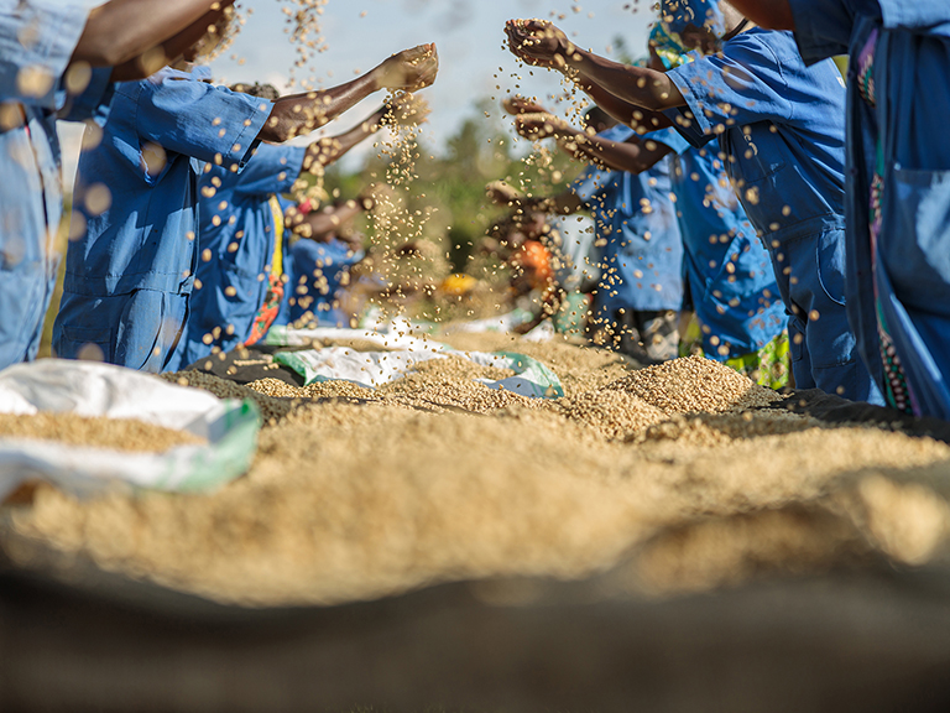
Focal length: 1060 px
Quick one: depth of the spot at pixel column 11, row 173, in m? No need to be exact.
1.7m
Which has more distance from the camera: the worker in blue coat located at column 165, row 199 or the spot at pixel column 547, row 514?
the worker in blue coat located at column 165, row 199
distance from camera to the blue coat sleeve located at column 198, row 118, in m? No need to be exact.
2.2m
